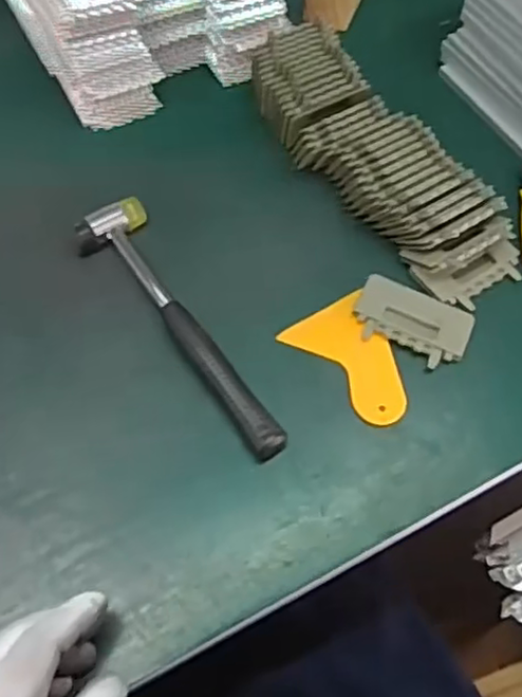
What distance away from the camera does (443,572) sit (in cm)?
73.5

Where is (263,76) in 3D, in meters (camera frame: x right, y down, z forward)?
(0.002, -0.242, 0.601)

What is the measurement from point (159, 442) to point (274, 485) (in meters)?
0.085

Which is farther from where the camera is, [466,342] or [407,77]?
[407,77]

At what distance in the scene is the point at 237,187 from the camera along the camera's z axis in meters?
0.601

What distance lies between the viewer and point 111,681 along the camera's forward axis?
0.364m

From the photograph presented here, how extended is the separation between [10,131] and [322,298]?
0.327m

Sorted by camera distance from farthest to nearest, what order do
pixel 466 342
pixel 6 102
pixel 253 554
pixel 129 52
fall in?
pixel 6 102 → pixel 129 52 → pixel 466 342 → pixel 253 554

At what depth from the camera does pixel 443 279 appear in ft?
1.780

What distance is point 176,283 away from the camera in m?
0.558

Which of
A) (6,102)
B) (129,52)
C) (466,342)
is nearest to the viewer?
(466,342)

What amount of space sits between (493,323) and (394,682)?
0.264m

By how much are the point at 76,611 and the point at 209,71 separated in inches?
19.50

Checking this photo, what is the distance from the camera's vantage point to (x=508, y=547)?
59.4 cm

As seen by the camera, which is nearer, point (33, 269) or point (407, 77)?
point (33, 269)

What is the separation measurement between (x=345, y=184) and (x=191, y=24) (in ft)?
0.713

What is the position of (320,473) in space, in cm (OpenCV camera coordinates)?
(4.0, 8.1, 46.7)

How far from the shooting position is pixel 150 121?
0.629 m

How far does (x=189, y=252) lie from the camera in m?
0.572

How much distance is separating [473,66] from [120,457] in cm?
47.2

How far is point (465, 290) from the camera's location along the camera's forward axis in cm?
54.1

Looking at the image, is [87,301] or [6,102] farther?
[6,102]

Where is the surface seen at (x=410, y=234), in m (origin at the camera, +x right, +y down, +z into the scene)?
(0.117, -0.090, 0.536)
